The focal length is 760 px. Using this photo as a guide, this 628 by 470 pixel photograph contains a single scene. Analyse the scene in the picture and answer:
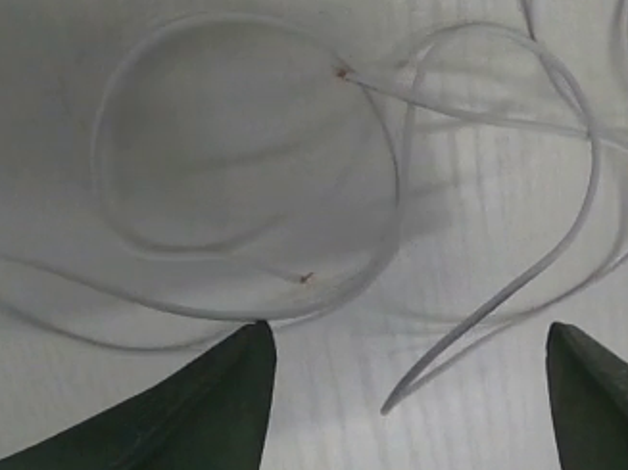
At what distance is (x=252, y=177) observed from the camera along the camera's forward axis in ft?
0.544

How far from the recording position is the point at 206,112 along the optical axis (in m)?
0.159

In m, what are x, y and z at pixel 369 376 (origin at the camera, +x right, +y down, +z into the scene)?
(0.014, 0.036, 0.191)

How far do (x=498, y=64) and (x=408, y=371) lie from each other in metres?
0.080

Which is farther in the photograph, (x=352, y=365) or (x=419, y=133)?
(x=352, y=365)

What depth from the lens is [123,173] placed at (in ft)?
0.530

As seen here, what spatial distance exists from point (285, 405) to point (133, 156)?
0.073m

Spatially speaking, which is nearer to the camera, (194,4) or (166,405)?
(166,405)

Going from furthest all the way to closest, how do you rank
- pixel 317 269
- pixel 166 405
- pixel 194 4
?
pixel 317 269 > pixel 194 4 > pixel 166 405

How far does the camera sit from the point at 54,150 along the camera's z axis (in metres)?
0.158

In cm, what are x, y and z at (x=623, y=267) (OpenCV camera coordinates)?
(8.1, 0.9, 18.9)

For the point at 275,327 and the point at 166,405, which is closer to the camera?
the point at 166,405

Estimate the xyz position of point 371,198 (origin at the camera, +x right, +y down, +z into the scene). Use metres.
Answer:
(0.013, -0.008, 0.171)

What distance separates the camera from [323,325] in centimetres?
18.3

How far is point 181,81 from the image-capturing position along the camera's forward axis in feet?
0.511

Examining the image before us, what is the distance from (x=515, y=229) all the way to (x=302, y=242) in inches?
2.04

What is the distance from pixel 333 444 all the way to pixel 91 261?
0.078 metres

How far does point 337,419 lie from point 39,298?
77 millimetres

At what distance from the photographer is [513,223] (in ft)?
0.587

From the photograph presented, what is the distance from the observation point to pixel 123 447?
0.088m

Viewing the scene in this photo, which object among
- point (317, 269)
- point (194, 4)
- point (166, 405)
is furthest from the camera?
point (317, 269)

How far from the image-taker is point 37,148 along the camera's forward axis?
15.7 cm
